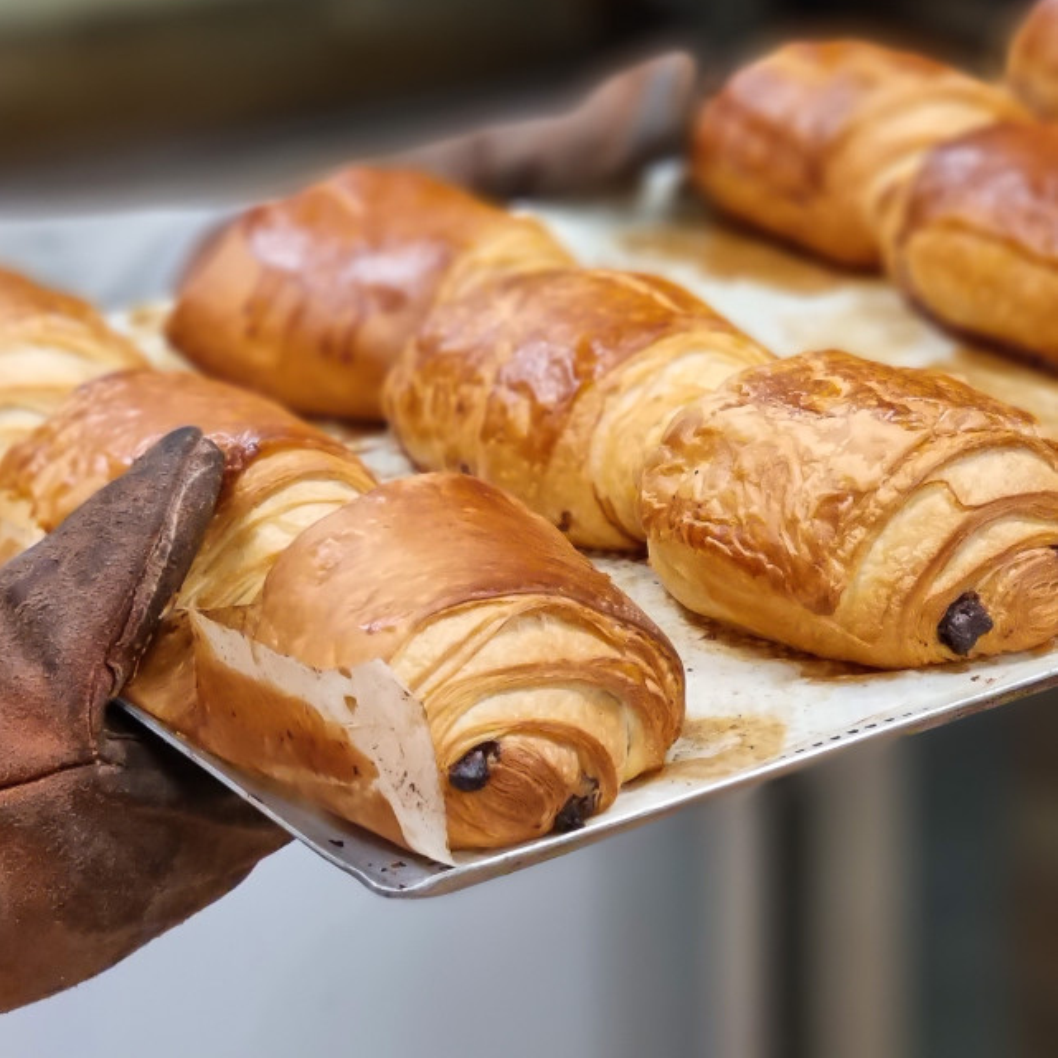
Of the worn leather glove at pixel x=575, y=137 and point x=0, y=831, the camera is closer to point x=0, y=831.
In the comparison between point x=712, y=106 and point x=641, y=717, the closer to the camera is point x=641, y=717.
From where the picture was taken, point x=289, y=226 is about 106.9 cm away.
The actual distance between point x=289, y=226 and the worn leather glove at pixel x=575, y=137 is close to 17.9 cm.
